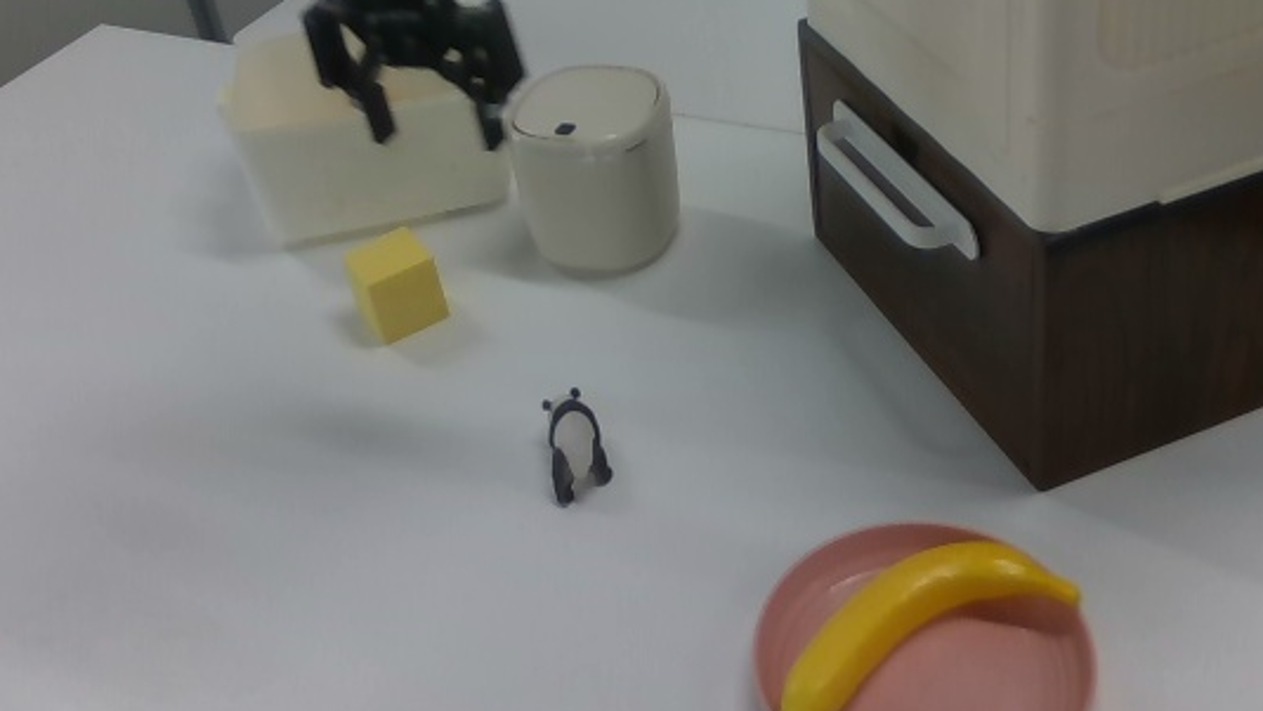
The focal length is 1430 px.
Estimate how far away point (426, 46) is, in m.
0.912
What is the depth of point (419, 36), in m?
0.912
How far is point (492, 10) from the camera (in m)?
0.901
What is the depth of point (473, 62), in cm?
93.6
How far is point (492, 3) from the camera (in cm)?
90.4
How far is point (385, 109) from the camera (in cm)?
99.0
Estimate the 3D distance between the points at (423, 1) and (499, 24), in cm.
4.9
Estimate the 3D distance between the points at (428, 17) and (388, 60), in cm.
5.2
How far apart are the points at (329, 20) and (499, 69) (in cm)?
12.8
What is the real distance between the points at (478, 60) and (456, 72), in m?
0.023
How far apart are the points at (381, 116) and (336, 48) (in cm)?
5.7
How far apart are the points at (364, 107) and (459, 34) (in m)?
0.091
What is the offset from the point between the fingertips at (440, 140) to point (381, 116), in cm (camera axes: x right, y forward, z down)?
-4.1, 0.5, -1.6
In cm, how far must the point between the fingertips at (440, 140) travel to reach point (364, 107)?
5.5
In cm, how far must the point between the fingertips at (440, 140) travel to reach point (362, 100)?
5.9
